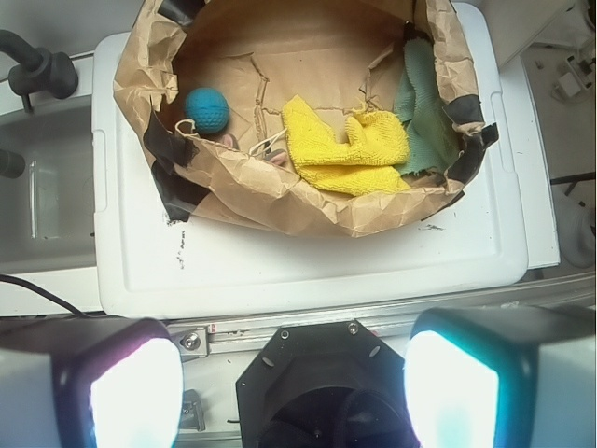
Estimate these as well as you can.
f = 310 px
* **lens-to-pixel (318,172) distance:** 0.256 meters
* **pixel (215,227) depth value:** 0.272 meters
